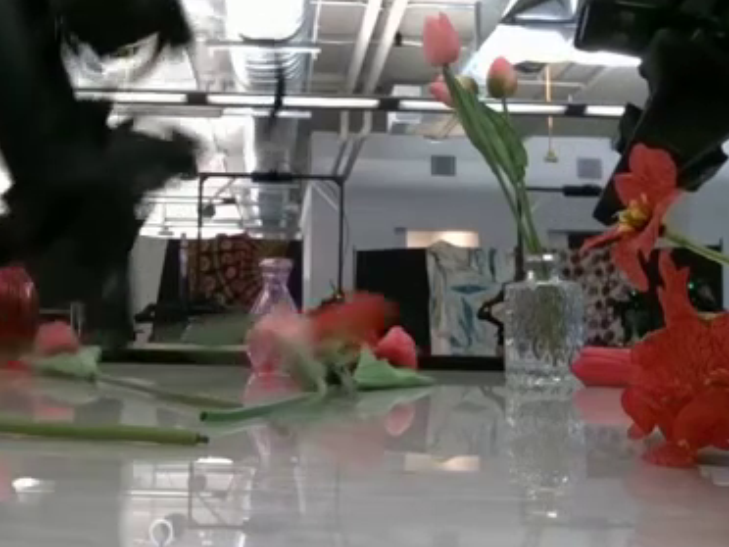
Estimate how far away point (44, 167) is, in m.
0.334
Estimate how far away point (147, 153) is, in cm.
29.7
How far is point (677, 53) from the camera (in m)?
0.299
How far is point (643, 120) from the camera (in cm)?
30.4
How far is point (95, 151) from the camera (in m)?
0.294
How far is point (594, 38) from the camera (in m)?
0.368
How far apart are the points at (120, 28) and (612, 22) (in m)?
0.270
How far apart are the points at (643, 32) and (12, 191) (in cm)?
35.6
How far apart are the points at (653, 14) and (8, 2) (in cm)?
34.1
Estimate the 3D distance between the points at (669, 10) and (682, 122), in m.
0.073
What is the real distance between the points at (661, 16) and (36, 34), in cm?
33.2
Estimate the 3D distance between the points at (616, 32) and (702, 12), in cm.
4.9
